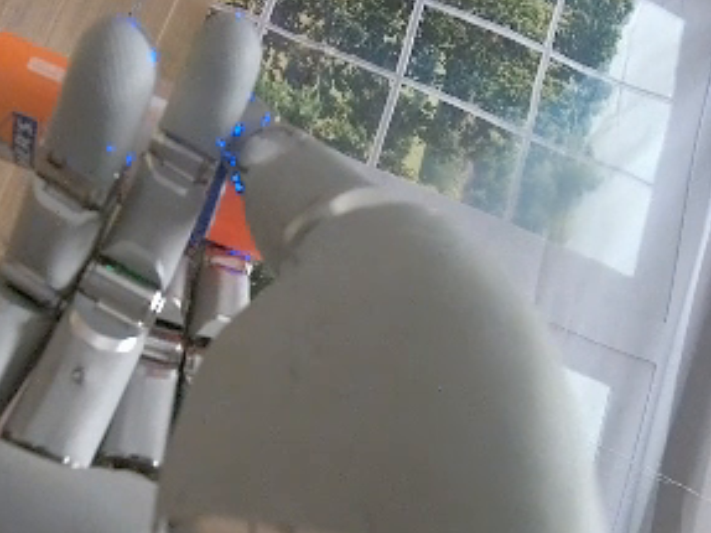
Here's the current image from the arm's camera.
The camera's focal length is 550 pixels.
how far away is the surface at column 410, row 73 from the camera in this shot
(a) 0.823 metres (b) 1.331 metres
(a) 0.823 metres
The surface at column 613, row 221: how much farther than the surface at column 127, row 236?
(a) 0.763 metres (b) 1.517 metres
(a) 0.763 metres
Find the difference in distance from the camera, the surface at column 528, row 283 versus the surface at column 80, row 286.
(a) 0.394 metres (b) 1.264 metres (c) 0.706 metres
(c) 0.706 metres
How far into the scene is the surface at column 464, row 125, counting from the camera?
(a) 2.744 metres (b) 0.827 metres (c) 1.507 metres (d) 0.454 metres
(b) 0.827 metres
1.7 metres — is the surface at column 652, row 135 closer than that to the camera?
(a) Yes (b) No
(a) Yes
